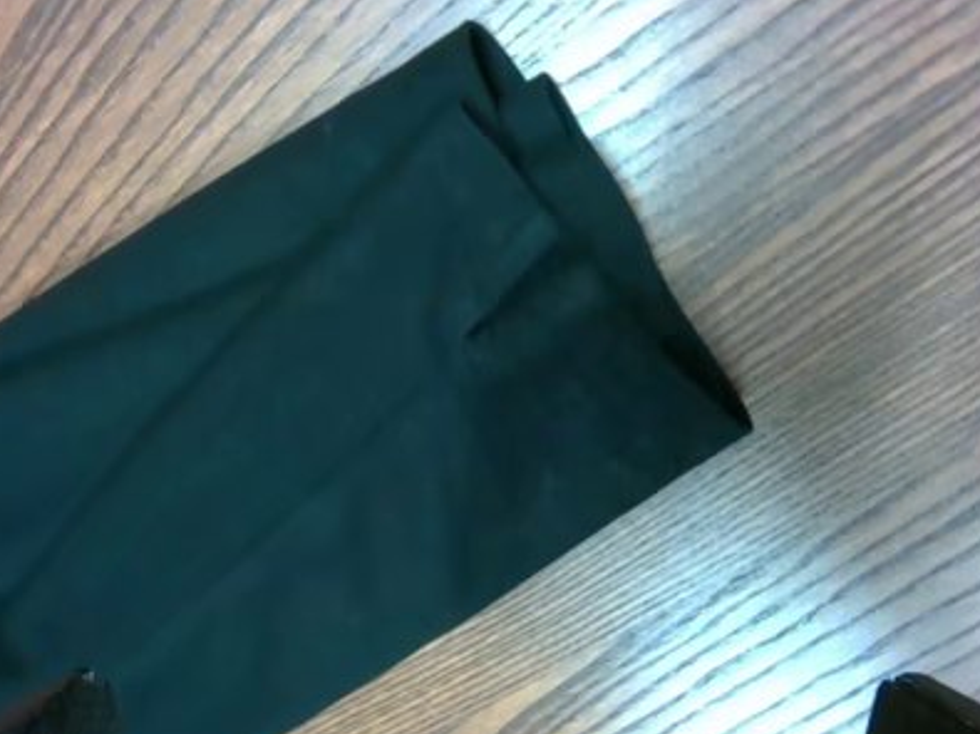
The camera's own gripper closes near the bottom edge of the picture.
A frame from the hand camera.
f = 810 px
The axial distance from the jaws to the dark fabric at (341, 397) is 166 millimetres.
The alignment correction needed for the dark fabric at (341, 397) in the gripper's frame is 49 millimetres left and 30 millimetres down.
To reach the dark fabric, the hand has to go left.
